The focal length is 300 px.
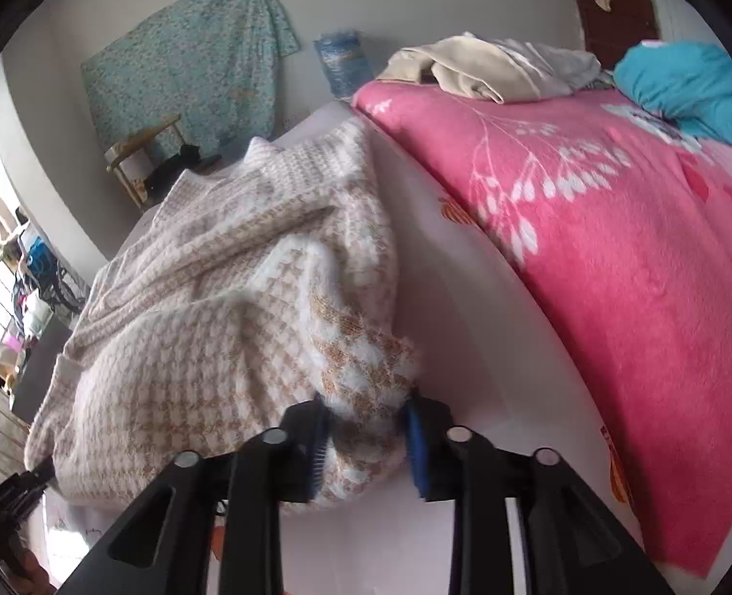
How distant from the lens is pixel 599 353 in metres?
0.118

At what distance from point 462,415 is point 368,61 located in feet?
5.818

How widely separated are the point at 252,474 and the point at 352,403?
4.6 centimetres

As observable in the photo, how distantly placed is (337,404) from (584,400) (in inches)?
4.34

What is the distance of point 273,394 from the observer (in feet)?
0.407

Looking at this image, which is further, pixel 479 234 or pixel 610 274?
pixel 479 234

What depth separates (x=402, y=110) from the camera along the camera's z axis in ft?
1.160

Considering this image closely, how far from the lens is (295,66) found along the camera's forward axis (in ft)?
4.301

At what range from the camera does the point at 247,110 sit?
55.01 inches

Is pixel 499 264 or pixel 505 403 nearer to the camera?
pixel 505 403

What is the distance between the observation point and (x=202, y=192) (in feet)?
1.175

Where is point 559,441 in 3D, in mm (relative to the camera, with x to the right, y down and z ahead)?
(79, 58, 92)

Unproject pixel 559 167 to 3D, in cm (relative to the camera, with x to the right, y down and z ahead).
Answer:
(13.5, -9.3, 16.2)

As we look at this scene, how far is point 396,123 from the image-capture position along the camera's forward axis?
1.142 ft

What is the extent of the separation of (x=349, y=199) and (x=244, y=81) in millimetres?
1746

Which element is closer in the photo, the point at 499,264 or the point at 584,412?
the point at 584,412

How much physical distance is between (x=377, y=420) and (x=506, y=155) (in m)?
0.214

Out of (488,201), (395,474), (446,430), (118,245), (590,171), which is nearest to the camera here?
(446,430)

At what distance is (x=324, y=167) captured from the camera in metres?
0.235

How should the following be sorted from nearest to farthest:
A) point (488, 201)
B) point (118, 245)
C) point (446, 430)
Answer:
point (446, 430) < point (488, 201) < point (118, 245)

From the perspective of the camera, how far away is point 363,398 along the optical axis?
0.327ft

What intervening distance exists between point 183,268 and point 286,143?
0.371 meters

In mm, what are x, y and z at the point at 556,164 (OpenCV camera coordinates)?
(135, -96, 164)
